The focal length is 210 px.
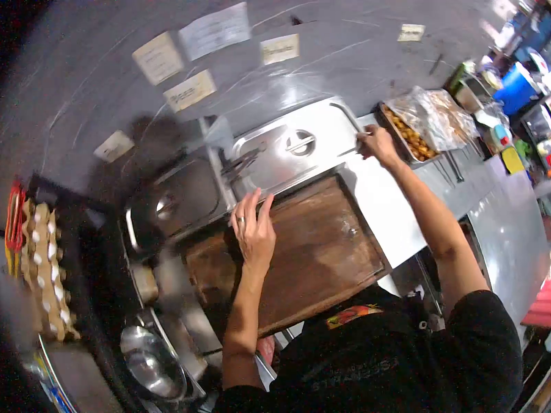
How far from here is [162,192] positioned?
460 mm

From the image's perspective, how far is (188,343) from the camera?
0.474 meters

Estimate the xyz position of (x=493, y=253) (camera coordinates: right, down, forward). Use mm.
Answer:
(799, 182, 448)

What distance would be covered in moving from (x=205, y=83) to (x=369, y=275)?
1.819 feet

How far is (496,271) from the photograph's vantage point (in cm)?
42.8

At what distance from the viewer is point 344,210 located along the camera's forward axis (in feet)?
1.723

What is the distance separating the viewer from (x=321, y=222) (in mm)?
539

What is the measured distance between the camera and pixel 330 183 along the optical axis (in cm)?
55.8

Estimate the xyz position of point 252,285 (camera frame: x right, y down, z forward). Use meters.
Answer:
(-0.046, 0.151, 0.385)

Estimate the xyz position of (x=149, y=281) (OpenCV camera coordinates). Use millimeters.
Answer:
(-388, 222, 528)

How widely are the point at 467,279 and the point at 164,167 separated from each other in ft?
2.050

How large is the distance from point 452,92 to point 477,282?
78.7 centimetres

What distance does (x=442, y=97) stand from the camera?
0.567 meters

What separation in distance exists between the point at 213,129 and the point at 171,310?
0.508 meters

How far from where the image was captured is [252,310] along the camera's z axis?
0.381 meters

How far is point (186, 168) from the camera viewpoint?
0.452m
